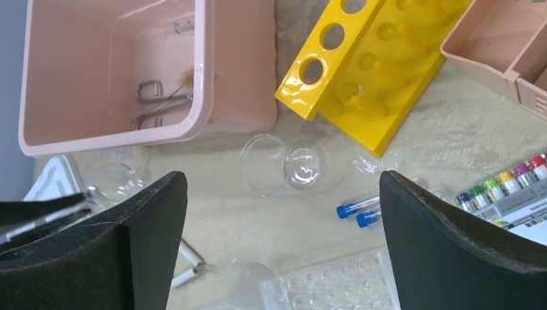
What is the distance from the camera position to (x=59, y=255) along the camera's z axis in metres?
0.075

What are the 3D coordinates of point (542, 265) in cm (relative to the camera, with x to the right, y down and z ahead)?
(4.3, 1.8, 6.3)

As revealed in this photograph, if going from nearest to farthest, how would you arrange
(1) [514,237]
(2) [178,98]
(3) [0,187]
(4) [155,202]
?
(1) [514,237] → (4) [155,202] → (2) [178,98] → (3) [0,187]

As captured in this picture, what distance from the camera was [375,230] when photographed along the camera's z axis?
1.245 feet

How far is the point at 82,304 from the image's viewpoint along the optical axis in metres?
0.076

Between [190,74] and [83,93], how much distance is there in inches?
5.70

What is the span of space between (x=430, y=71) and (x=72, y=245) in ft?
1.094

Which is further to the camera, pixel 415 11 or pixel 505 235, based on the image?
pixel 415 11

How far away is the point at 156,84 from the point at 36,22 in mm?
155

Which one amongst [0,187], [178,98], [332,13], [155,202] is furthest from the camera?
[0,187]

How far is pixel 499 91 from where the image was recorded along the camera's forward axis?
0.312 meters

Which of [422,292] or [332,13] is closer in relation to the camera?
[422,292]

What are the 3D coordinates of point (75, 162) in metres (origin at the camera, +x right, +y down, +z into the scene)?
(-0.318, 0.011, 0.662)

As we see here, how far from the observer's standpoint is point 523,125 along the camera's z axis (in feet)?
1.038

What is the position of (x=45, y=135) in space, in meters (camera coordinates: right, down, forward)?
(-0.268, -0.023, 0.483)

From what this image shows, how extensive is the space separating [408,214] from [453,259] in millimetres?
30

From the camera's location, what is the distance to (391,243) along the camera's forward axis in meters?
0.131

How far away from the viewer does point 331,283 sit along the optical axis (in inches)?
15.74

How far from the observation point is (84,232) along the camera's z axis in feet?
0.297

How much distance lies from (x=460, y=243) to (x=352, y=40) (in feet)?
0.813

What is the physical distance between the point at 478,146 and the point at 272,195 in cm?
21.2

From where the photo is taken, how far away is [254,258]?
0.454 metres
